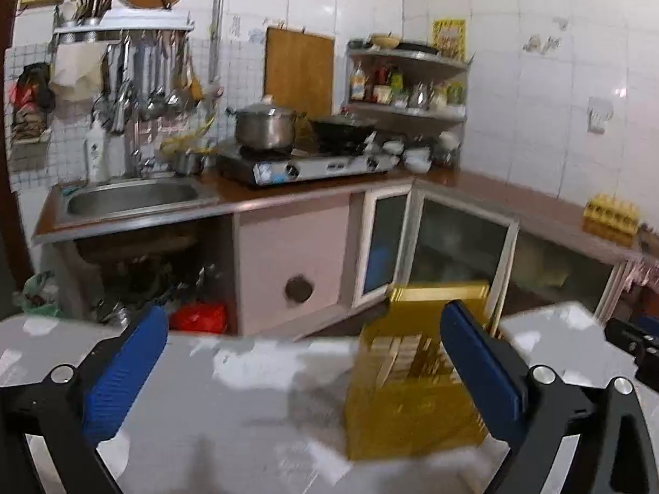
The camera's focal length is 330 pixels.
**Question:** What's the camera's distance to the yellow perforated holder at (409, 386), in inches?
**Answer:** I'd estimate 8.7 in.

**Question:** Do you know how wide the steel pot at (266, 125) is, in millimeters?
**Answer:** 227 mm

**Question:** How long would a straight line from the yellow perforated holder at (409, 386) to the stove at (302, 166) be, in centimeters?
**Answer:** Roughly 103.0 cm in a straight line.

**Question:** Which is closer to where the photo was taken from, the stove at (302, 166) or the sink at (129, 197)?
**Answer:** The sink is nearer the lens.

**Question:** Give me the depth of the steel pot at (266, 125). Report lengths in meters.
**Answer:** It's 1.214 m away.

